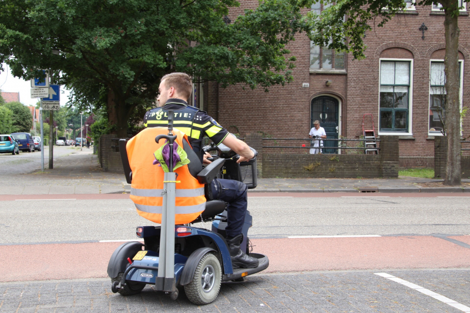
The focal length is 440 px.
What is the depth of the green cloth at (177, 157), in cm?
310.7
